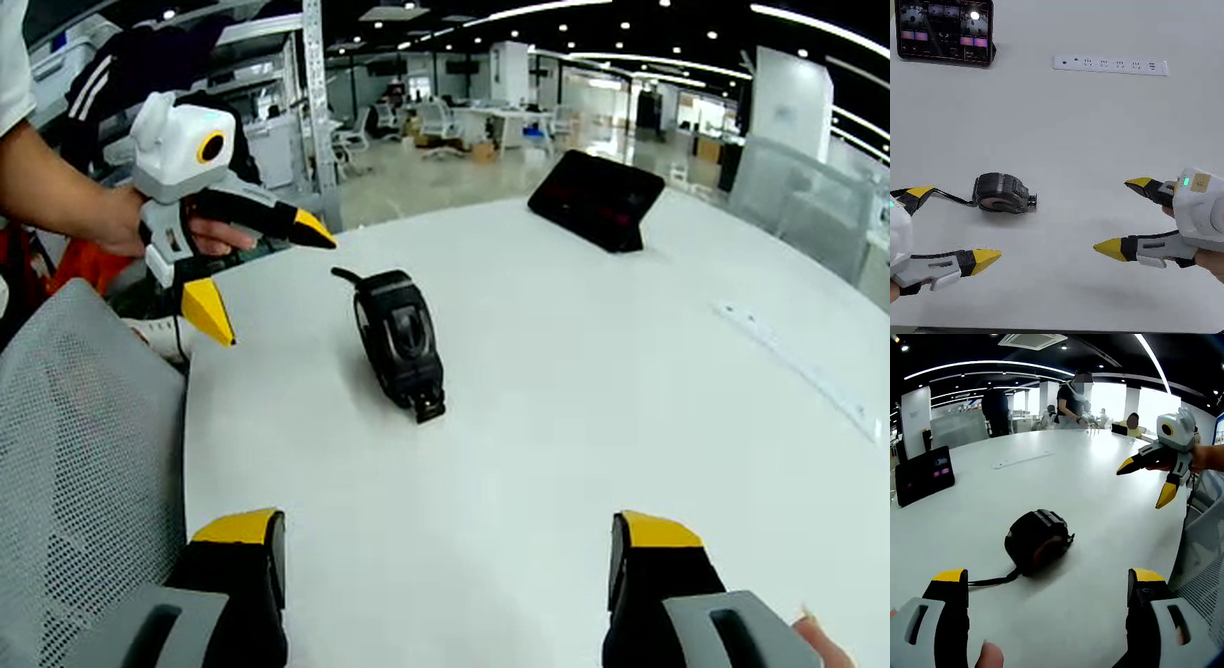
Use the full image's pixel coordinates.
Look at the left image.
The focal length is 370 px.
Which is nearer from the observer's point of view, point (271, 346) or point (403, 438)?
point (403, 438)

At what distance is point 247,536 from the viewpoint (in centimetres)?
7.6

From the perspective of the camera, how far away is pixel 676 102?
3.990 meters

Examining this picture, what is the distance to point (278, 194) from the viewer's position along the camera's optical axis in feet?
3.446

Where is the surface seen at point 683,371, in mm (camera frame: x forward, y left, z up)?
(290, -217, -35)

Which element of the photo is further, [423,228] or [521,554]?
[423,228]

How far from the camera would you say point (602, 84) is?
442.0 centimetres

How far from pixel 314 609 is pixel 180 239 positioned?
24.5cm

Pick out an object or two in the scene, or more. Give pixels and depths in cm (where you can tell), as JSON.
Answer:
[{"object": "tape measure", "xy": [403, 340], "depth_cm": 25.7}, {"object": "mesh chair", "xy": [38, 481]}]

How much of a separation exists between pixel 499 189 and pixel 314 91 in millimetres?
2595

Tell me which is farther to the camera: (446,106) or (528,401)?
(446,106)

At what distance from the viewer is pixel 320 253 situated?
1.697ft

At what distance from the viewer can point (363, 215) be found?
9.067 ft

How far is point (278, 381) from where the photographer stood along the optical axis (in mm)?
305

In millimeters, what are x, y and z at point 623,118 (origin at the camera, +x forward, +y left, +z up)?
(4437, -2667, 3225)

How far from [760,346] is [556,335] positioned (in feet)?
0.823

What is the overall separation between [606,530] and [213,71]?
1.709 meters

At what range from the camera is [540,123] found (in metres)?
4.247
